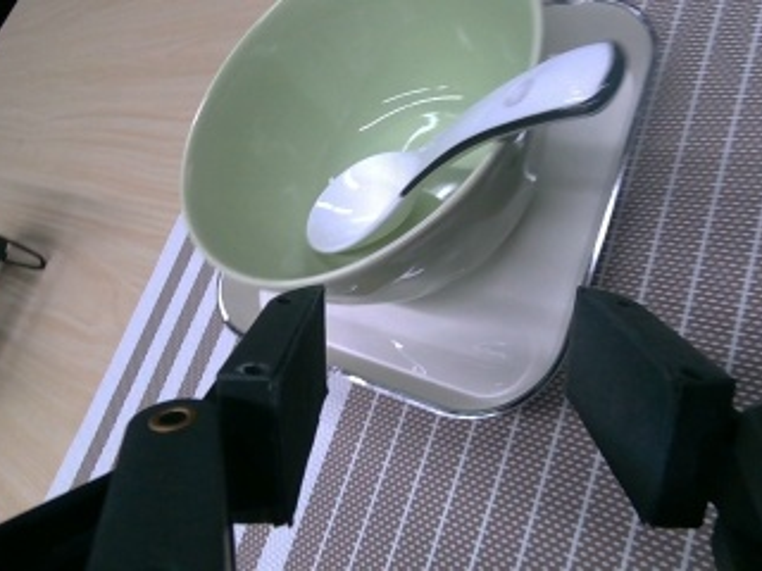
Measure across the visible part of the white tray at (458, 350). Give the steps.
Actual span ~ 14.1 cm
Edges: (399, 396), (652, 51)
Apparent span = sqrt((652 - 399)**2 + (396 - 51)**2) = 428 px
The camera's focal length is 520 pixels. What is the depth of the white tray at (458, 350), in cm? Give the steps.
Depth = focal length * actual span / apparent span = 520 * 14.1 / 428 = 17.1 cm
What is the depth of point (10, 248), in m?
0.36
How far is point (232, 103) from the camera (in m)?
0.19
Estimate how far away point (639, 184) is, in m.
0.17
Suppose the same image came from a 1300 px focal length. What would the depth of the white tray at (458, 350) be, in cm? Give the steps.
Depth = focal length * actual span / apparent span = 1300 * 14.1 / 428 = 42.8 cm
